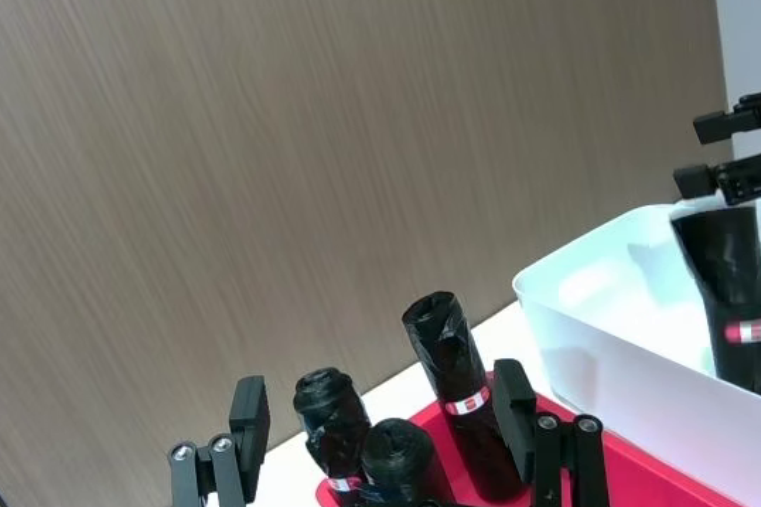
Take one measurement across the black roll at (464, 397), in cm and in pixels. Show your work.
True size ≈ 16.2 cm
Endpoints: (425, 297), (505, 498)
Size in the image = √((505 − 425)² + (498 − 297)²) = 216 px
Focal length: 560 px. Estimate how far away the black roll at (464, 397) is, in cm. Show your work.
Distance from the camera = focal length × true size / size in the image = 560 × 16.2 / 216 = 42.0 cm
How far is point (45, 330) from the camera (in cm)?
46.6
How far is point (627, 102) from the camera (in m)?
0.724
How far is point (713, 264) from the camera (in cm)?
35.0
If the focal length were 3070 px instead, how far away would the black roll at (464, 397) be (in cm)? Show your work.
Distance from the camera = focal length × true size / size in the image = 3070 × 16.2 / 216 = 230.2 cm
